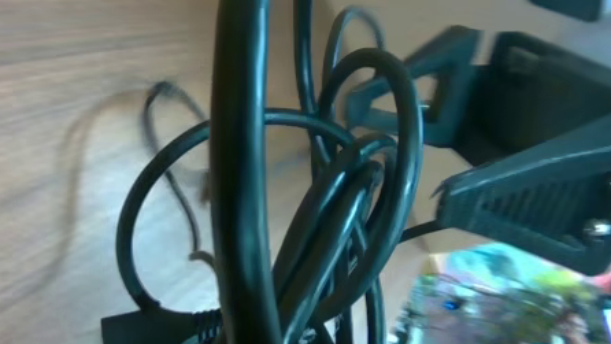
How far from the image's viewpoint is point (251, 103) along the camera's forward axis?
6.4 cm

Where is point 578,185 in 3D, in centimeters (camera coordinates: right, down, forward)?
(9.8, 0.5, 16.5)

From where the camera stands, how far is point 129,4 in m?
0.456

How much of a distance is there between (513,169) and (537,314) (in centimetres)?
254.0

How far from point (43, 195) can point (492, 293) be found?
8.294ft

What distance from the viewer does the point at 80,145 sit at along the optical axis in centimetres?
37.2

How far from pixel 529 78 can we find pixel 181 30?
0.409 meters

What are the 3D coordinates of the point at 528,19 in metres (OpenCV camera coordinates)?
(0.374, -0.256, 0.768)

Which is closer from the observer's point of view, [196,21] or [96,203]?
[96,203]

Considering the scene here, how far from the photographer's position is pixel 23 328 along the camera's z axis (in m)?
0.302

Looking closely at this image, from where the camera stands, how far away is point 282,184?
1.981ft

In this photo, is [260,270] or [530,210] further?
[530,210]

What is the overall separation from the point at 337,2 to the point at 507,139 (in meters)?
0.724

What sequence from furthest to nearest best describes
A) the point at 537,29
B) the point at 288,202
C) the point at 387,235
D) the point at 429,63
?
the point at 537,29, the point at 288,202, the point at 429,63, the point at 387,235

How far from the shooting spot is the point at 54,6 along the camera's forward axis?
38.3 cm

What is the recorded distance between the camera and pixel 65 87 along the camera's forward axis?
1.224 feet

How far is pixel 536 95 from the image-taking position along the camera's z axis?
0.209m

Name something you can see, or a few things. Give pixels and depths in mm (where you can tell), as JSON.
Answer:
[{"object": "cords", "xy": [247, 195]}, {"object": "flat black plug", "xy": [133, 341], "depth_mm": 248}]
